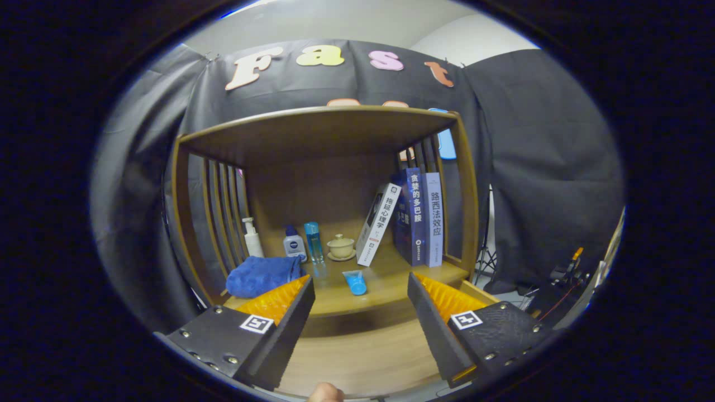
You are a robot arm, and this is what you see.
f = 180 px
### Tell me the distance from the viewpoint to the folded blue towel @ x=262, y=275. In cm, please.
31.0 cm

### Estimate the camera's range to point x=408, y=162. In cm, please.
55.3 cm

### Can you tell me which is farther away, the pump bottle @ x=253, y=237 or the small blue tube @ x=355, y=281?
The pump bottle

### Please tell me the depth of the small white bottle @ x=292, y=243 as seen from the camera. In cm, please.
50.0 cm

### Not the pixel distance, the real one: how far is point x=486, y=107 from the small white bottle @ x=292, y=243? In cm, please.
139.9 cm

